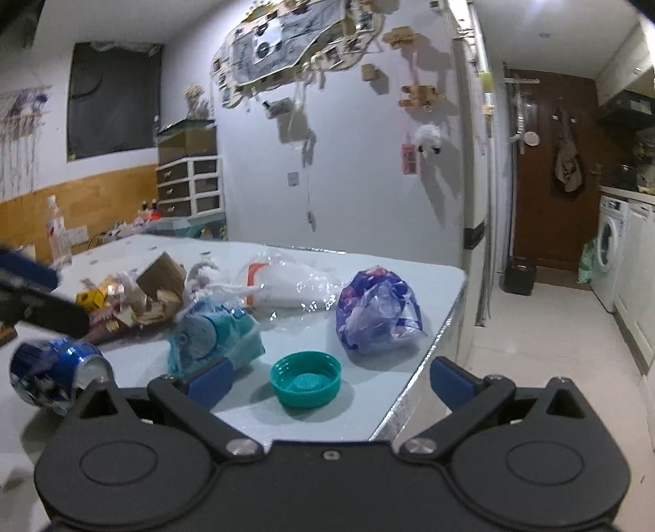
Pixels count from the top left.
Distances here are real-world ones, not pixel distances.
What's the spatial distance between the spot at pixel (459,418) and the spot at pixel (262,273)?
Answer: As the crow flies, the spot at pixel (459,418) to the spot at pixel (262,273) is 29.6 cm.
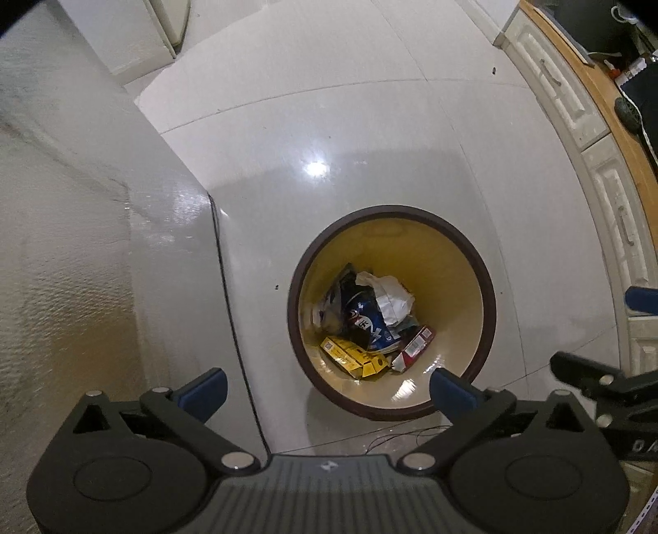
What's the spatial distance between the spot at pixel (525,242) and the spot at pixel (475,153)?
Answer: As the crow flies, the spot at pixel (525,242) to the spot at pixel (475,153) is 24.9 cm.
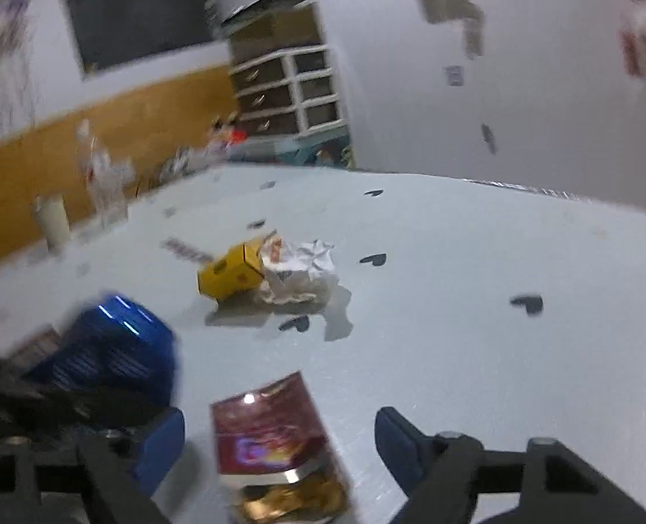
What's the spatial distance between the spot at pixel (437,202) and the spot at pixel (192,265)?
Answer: As the crow flies, the spot at pixel (437,202) to the spot at pixel (192,265) is 31.5 cm.
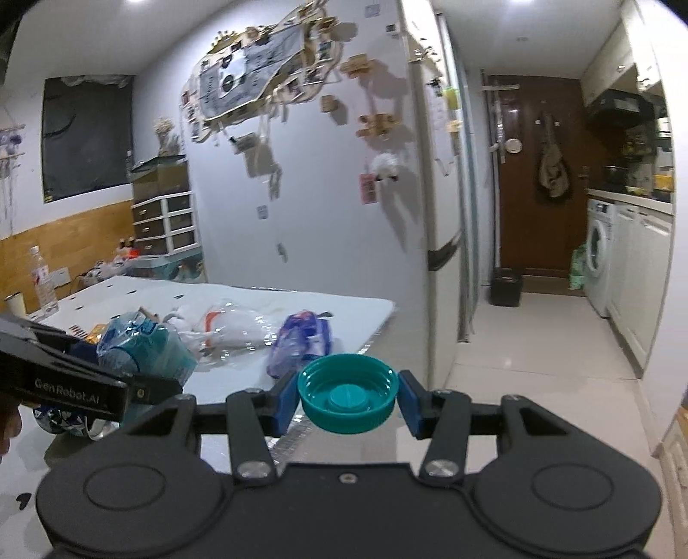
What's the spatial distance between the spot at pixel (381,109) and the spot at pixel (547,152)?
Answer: As the crow flies, the spot at pixel (381,109) to the spot at pixel (547,152) is 228.6 cm.
